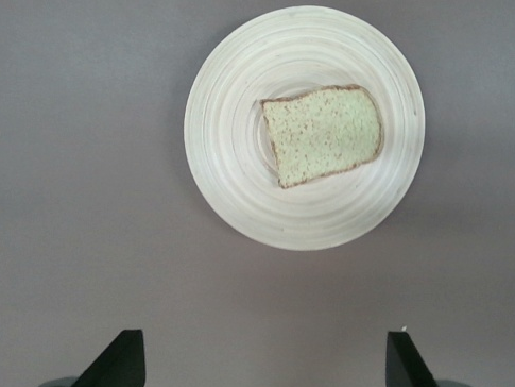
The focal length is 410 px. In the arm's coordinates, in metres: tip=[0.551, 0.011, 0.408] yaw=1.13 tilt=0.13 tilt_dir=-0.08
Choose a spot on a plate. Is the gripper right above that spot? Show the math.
Plate: pixel (235, 153)
Going straight down, the gripper lands at: (269, 185)
Offset right in the picture ≈ -0.045 m
Offset up in the picture ≈ 0.043 m
Picture right, in the arm's axes = (cos(yaw), sin(yaw)) = (cos(1.13), sin(1.13)) = (0.427, 0.904)
Picture up, in the arm's axes = (-sin(yaw), cos(yaw)) = (-0.904, 0.427)
Move = offset right * picture right + offset up * picture up = -0.045 * (0.427, 0.904) + 0.043 * (-0.904, 0.427) = (-0.058, -0.022) m
Target = tip + move = (0.551, 0.011) + (-0.058, -0.022) = (0.493, -0.011) m
Distance to move = sqrt((-0.058)^2 + (-0.022)^2) = 0.062 m
Lined up (within 0.02 m)? 0.062 >= 0.02, so no
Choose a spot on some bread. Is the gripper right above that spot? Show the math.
Bread: pixel (322, 135)
Going straight down, the gripper lands at: (269, 185)
Offset right in the picture ≈ 0.069 m
Offset up in the picture ≈ 0.066 m
Picture right, in the arm's axes = (cos(yaw), sin(yaw)) = (cos(1.13), sin(1.13)) = (0.427, 0.904)
Picture up, in the arm's axes = (-sin(yaw), cos(yaw)) = (-0.904, 0.427)
Move = offset right * picture right + offset up * picture up = 0.069 * (0.427, 0.904) + 0.066 * (-0.904, 0.427) = (-0.030, 0.091) m
Target = tip + move = (0.551, 0.011) + (-0.030, 0.091) = (0.521, 0.102) m
Distance to move = sqrt((-0.030)^2 + 0.091^2) = 0.096 m
Lined up (within 0.02 m)? 0.096 >= 0.02, so no
